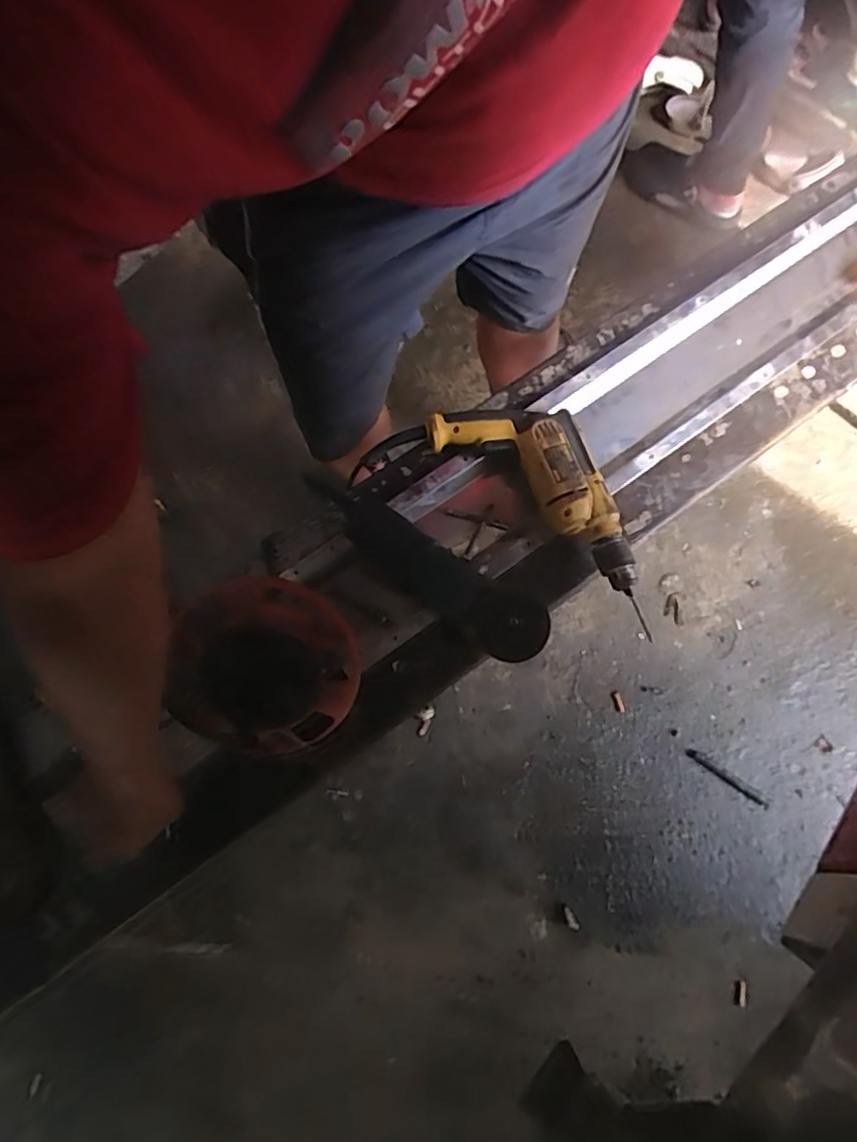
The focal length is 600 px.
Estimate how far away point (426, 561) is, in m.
0.686
